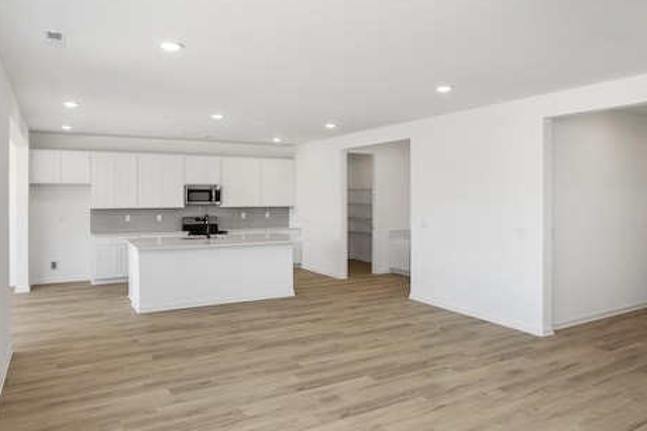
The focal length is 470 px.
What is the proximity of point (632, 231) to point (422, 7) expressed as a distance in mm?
4961

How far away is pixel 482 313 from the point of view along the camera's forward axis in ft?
18.6

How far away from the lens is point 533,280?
200 inches

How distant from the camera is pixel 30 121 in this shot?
252 inches

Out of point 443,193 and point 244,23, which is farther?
point 443,193

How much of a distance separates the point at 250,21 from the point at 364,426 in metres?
2.60

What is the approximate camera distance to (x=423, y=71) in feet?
12.8

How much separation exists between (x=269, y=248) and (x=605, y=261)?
13.9 feet

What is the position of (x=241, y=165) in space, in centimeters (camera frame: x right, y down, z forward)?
(-158, -97, 883)

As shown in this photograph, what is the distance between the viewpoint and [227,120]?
251 inches

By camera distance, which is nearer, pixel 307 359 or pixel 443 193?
pixel 307 359

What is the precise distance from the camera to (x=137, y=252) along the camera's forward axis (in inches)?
232

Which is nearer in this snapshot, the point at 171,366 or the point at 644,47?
the point at 644,47

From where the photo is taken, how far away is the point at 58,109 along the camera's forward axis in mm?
5469

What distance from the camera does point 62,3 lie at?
2444mm

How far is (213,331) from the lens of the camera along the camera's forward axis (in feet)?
16.5

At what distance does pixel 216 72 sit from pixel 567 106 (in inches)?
134

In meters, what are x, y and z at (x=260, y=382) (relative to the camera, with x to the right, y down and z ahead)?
(-0.50, 1.30, 3.69)

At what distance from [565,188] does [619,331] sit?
1611 mm

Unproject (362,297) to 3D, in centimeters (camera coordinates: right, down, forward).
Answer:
(55, 117, 676)

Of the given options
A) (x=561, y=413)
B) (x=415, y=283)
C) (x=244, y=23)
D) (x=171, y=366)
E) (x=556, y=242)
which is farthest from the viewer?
(x=415, y=283)

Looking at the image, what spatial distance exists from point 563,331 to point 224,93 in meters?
4.38

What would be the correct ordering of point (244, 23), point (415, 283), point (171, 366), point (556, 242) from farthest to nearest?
point (415, 283)
point (556, 242)
point (171, 366)
point (244, 23)
